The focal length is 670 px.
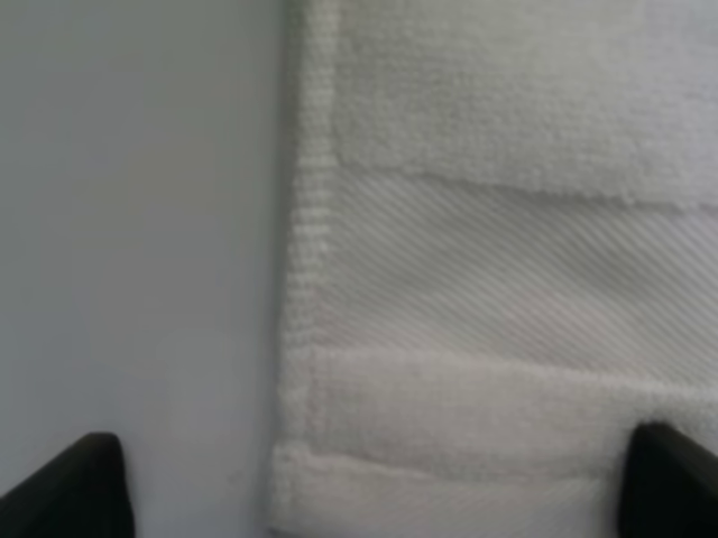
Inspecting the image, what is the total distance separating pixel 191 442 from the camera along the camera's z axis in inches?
4.76

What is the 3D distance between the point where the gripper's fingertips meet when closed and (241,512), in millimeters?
30

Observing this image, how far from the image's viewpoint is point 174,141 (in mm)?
102

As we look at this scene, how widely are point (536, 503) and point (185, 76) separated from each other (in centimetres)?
9.0

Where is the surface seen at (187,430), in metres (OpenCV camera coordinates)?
(-0.030, 0.028, 0.120)

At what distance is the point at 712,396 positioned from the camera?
0.364ft

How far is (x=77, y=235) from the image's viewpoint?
10.8 centimetres

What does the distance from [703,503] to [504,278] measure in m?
0.040

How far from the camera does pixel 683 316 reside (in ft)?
0.349

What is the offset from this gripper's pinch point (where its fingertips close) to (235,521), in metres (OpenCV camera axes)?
(-0.027, 0.015, 0.007)

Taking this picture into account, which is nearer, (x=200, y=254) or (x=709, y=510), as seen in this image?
(x=709, y=510)

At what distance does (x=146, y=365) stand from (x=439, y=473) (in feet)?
0.174

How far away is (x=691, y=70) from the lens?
9.4 centimetres

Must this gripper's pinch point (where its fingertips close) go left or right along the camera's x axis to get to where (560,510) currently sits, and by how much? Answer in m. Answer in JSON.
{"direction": "right", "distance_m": 0.030}

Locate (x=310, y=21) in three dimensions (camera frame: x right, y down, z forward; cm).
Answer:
(-0.6, -3.5, 9.4)

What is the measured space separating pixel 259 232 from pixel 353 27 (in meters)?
0.034

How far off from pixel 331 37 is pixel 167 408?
68 millimetres

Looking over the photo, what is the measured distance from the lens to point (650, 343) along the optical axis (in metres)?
0.108

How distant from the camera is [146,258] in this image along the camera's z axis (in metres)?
0.109

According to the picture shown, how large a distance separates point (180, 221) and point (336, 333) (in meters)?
0.030

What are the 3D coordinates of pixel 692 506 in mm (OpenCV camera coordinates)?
(43, 30, 88)

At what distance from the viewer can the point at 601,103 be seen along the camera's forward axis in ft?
0.313

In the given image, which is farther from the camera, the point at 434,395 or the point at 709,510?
the point at 434,395
